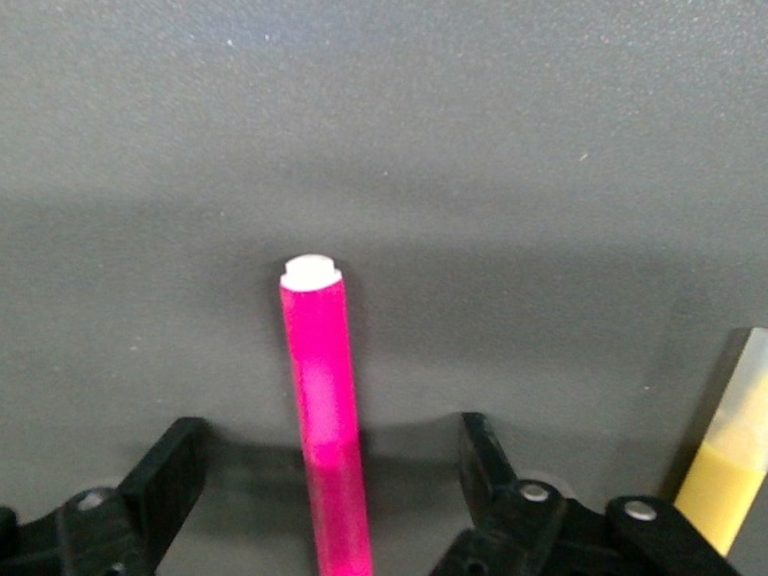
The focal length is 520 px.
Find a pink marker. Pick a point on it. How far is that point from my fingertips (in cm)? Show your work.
Where the fingertips would meet: pixel (330, 456), depth ≈ 16.4 cm
Pink marker: pixel (325, 415), depth ≈ 13.5 cm
Ahead = object depth − fingertip depth = 13.5 − 16.4 = -2.9 cm
Right of the fingertips ≈ 0.0 cm
Down from the fingertips ≈ -2.2 cm
Straight-line distance = √(ahead² + right² + down²) = √((-2.9)² + 0.0² + (-2.2)²) = 3.6 cm
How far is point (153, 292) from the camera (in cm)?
13.9
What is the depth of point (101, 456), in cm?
15.0
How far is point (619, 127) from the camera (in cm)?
12.9
